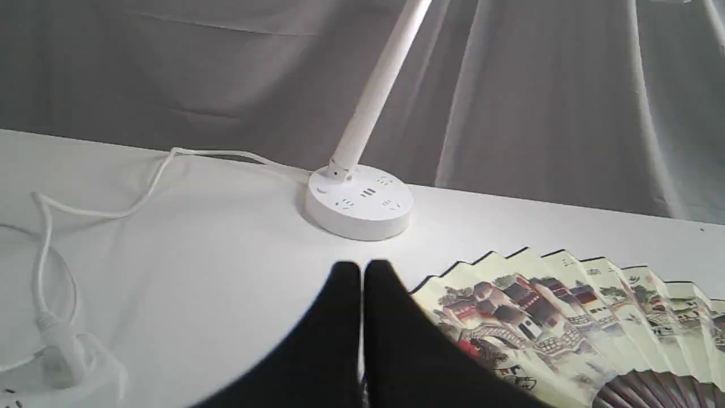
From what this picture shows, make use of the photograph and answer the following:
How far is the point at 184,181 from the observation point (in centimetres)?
68.8

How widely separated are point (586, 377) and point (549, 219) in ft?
1.027

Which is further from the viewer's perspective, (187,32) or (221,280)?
(187,32)

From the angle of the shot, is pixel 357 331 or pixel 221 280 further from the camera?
pixel 221 280

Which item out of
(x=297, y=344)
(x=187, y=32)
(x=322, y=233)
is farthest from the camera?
(x=187, y=32)

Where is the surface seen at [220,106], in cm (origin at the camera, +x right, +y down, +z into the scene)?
(-39.1, -19.3, 147.3)

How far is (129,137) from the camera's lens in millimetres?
1517

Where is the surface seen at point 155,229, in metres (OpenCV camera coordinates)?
(-0.230, 0.064, 0.586)

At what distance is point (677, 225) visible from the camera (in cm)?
82.6

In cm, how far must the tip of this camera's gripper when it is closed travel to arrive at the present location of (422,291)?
46.0

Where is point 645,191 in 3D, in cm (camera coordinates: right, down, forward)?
(92.7, 5.6, 165.0)

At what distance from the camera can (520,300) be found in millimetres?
579

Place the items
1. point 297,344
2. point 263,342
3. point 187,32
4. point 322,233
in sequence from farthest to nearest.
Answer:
point 187,32, point 322,233, point 263,342, point 297,344

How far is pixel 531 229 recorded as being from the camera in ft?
2.402

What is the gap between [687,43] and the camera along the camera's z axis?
1475 mm

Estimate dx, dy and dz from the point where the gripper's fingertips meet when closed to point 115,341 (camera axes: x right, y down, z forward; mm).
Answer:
(-209, 115, 320)

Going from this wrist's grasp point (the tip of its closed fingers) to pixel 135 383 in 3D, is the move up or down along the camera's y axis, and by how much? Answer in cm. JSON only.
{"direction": "down", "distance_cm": 13.8}

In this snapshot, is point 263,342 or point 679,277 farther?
point 679,277

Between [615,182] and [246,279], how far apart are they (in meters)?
1.446

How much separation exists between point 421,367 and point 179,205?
0.608m

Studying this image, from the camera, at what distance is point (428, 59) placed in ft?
4.693

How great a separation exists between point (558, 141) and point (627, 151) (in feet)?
0.726

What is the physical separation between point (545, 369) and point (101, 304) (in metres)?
0.422

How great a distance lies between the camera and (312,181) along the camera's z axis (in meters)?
0.679

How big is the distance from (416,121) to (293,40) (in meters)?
0.424

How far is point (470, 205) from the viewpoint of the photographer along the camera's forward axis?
76.3 cm

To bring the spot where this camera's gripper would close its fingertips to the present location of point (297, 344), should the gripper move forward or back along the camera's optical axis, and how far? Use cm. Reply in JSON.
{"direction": "back", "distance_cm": 4.2}
